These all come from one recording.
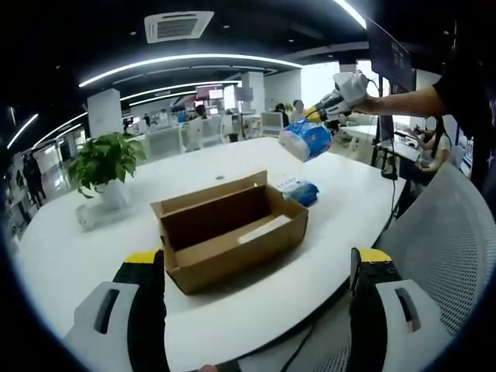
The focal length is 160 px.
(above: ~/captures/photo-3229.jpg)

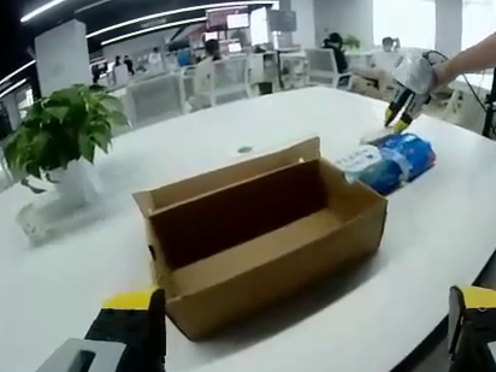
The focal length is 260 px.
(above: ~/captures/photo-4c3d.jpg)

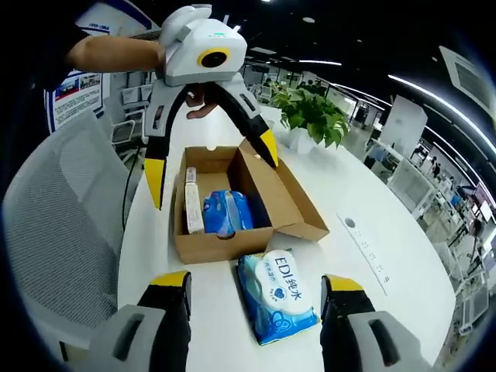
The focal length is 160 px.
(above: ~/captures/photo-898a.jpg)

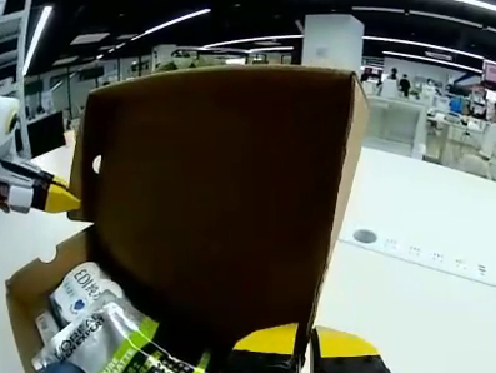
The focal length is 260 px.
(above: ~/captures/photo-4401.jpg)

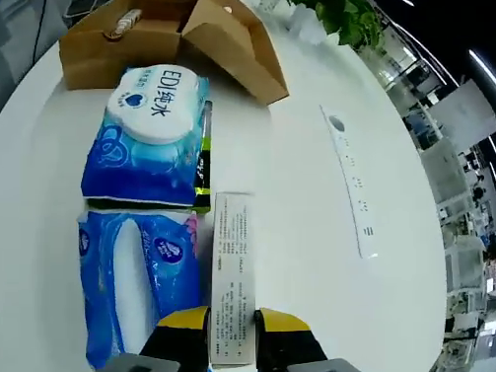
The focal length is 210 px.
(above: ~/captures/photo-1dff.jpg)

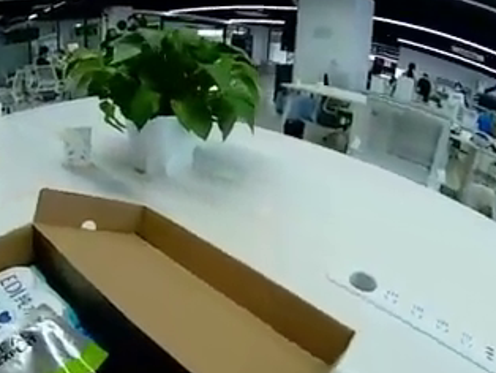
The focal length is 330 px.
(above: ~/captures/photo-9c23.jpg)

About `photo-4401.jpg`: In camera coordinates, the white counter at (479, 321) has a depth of 7.8 inches.
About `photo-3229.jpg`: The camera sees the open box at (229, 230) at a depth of 16.0 inches.
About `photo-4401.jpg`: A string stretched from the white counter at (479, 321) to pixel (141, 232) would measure 15.3 inches.
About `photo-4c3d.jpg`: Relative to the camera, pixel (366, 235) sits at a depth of 11.6 inches.
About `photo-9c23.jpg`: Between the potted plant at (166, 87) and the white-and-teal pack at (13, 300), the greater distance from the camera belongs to the potted plant.
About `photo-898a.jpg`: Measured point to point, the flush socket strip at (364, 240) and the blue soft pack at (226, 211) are 15.8 inches apart.
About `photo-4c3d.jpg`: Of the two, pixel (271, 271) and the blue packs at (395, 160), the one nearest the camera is pixel (271, 271).
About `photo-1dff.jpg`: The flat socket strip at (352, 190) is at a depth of 12.2 inches.
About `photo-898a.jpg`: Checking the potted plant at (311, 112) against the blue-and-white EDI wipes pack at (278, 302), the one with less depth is the blue-and-white EDI wipes pack.
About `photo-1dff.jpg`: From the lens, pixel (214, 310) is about 4.0 inches away.
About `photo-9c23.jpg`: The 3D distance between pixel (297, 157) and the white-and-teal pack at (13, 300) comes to 30.9 inches.
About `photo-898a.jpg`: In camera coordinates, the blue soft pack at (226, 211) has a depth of 11.4 inches.
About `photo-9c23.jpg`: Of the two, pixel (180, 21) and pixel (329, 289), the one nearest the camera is pixel (329, 289).
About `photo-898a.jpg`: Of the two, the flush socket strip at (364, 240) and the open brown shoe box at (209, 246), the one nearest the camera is the open brown shoe box.
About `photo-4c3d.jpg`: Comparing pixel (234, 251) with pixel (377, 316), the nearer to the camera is pixel (377, 316).
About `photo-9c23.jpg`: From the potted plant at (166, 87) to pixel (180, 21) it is 249.6 inches.
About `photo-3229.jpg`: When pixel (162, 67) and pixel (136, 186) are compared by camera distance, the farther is pixel (162, 67).
